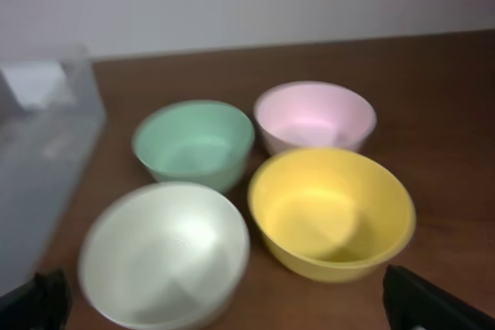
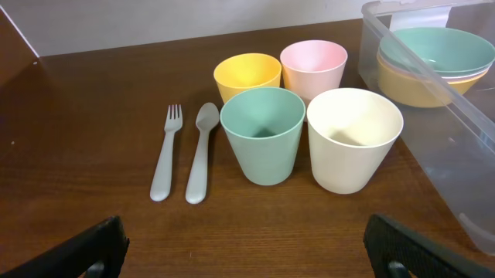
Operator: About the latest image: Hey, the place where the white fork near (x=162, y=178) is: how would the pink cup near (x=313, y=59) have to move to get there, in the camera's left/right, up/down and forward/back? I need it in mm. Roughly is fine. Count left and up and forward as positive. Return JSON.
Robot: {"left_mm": 183, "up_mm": -149, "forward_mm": -31}
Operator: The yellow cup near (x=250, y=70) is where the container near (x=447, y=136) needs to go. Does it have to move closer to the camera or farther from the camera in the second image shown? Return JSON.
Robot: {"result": "farther"}
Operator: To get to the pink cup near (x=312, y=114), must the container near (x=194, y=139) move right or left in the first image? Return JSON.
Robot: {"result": "right"}
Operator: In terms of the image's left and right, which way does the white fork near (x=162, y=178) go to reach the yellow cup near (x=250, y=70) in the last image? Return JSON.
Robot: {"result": "right"}
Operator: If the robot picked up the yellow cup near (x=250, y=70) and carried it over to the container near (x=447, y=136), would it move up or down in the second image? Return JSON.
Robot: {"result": "down"}
